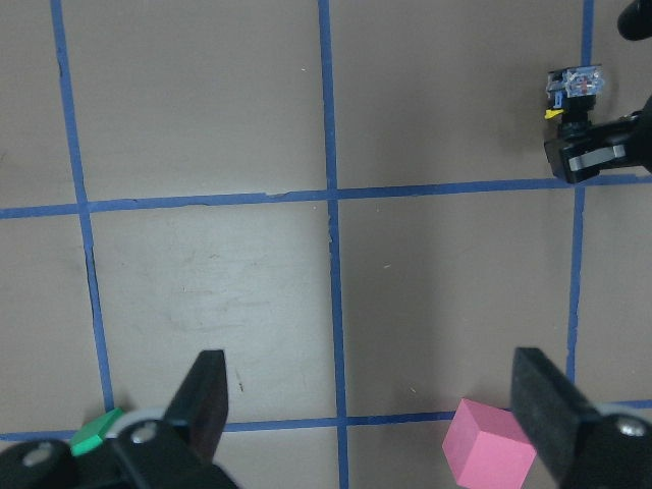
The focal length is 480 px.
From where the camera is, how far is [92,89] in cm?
43.4

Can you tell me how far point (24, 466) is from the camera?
89 millimetres

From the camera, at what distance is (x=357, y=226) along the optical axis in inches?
18.18

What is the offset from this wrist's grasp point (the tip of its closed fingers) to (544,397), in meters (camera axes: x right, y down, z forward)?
(0.042, 0.001, -0.038)

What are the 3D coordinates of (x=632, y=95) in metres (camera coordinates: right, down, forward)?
(0.280, -0.139, 0.446)

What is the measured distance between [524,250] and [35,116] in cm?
48.0

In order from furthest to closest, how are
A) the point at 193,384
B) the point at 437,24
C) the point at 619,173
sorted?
the point at 619,173
the point at 437,24
the point at 193,384

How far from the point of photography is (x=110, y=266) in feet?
1.521

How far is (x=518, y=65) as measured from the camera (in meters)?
0.439

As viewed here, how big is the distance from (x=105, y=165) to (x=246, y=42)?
0.571ft

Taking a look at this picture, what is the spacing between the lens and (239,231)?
460 mm

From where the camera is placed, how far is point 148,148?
0.445 m

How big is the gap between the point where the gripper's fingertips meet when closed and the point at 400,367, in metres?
0.346

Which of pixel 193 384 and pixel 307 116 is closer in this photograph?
pixel 193 384

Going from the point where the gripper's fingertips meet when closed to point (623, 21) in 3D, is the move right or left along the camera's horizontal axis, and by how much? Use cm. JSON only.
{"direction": "right", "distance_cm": 17.1}

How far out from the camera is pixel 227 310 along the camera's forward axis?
18.66 inches

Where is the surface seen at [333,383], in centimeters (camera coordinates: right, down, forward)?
(-0.1, 14.5, 49.0)

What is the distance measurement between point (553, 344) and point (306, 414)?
0.868 feet

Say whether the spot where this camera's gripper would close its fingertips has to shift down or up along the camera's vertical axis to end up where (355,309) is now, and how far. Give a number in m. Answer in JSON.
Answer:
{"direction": "down", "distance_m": 0.028}

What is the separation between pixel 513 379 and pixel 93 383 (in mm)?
466

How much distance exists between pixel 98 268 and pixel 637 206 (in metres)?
0.530

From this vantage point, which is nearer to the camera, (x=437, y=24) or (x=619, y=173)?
(x=437, y=24)

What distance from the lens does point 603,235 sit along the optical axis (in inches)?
18.45

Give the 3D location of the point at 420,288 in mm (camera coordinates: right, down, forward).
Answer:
(85, 46, 474)

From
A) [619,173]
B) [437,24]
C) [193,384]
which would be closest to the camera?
[193,384]

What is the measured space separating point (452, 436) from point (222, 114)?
393 millimetres
